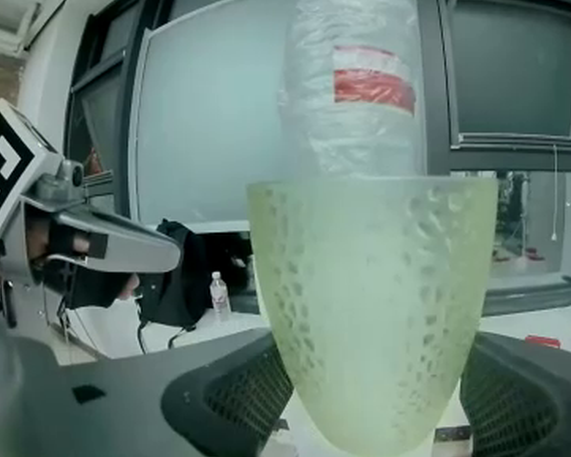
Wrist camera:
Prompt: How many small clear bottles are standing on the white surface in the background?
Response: One bottle.

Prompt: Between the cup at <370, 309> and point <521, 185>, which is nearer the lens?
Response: The nearer one is the cup at <370, 309>.

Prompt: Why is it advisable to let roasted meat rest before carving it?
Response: Resting allows the juices to redistribute, so that the meat remains moist when it is carved.

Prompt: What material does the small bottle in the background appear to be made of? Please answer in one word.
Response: Plastic

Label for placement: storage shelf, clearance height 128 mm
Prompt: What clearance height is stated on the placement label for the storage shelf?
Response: The stated clearance height is 128 mm.

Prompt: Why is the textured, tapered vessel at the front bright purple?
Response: It is pale yellow-green, not purple.

